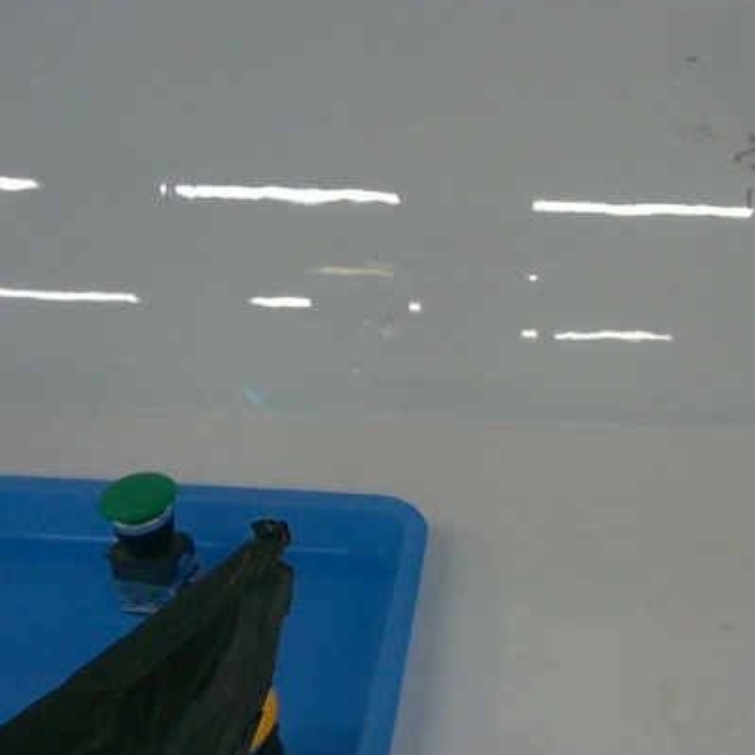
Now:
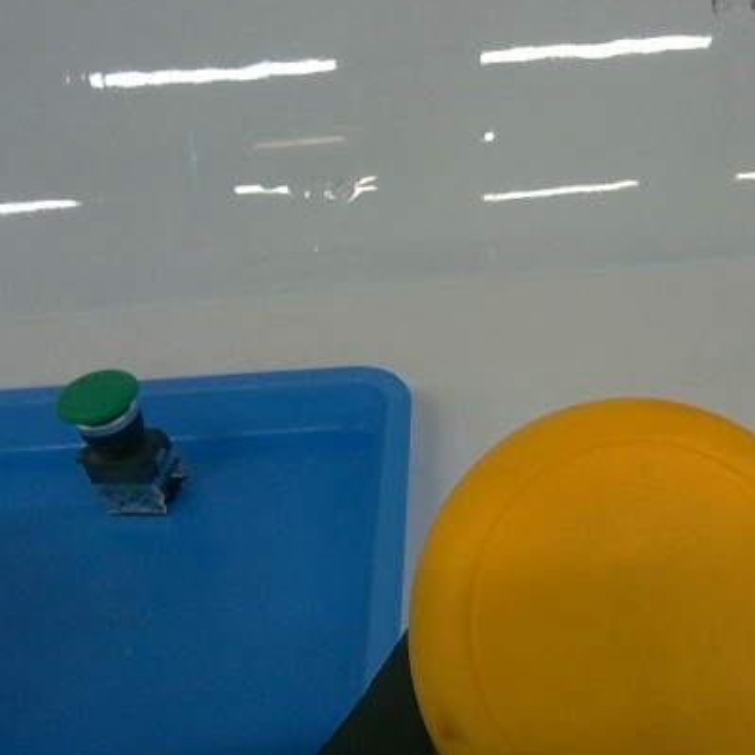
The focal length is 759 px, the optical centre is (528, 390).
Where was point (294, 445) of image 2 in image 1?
[309, 564]
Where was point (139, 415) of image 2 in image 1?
[171, 518]
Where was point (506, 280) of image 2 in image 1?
[531, 424]
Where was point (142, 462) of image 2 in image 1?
[165, 564]
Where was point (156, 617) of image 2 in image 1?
hidden
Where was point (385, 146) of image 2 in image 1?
[434, 288]
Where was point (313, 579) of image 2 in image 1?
[309, 704]
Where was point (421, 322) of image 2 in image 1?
[445, 456]
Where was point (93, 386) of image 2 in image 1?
[136, 487]
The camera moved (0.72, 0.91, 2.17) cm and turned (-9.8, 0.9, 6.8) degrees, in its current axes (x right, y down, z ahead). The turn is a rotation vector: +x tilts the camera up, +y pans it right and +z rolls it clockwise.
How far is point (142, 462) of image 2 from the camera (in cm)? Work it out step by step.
Match in image 1: (165, 564)
Lens distortion: small
With the camera's turn undone = (165, 564) rotated by (9.8, -0.9, -6.8) degrees = (176, 474)
Parallax in x = 176 - 142 = 34 px
Pixels from centre = 176 - 528 = -352 px
Depth = (focal length * move right - pixels from centre * move ahead) / parallax = (759 * 0.72 - (-352) * 2.17) / 34 = (546.48 - (-763.84)) / 34 = 1310.32 / 34 = 38.5 cm
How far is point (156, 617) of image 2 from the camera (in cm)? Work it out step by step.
Match in image 1: hidden, so can't triangulate
Depth by eye ~ 36.1 cm
